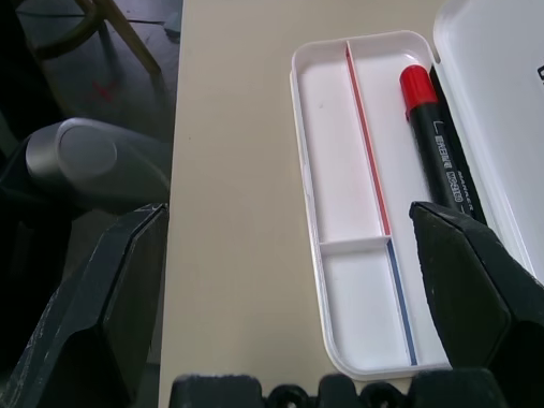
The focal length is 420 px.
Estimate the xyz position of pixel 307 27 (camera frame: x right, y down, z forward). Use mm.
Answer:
(24, -123, 291)

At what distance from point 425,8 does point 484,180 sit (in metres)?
0.144

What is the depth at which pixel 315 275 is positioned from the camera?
21.4cm

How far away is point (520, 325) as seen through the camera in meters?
0.078

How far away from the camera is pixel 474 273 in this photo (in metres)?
0.091

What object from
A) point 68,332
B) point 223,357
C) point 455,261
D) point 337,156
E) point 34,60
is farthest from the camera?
point 34,60

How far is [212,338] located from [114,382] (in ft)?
0.423

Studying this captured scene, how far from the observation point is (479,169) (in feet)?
0.718

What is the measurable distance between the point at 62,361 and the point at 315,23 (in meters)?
0.279

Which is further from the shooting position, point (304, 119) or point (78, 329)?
point (304, 119)

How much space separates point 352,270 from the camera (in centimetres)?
21.4

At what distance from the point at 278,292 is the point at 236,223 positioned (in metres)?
0.044

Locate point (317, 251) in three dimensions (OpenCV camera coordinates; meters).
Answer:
(0.023, 0.024, 0.215)

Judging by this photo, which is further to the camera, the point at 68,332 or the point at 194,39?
the point at 194,39

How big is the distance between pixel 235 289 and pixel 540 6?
19.9 cm

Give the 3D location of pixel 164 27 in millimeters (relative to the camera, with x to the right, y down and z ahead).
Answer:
(-360, -591, 1382)

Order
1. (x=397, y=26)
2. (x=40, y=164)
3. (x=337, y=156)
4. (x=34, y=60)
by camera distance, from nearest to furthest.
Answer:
(x=337, y=156), (x=397, y=26), (x=40, y=164), (x=34, y=60)

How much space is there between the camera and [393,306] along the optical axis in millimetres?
204

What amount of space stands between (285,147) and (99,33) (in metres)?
1.452

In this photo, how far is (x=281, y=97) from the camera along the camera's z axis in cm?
26.8

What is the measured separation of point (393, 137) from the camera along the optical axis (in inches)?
9.64

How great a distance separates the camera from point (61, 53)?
1.105 m

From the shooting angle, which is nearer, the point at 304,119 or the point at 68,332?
the point at 68,332
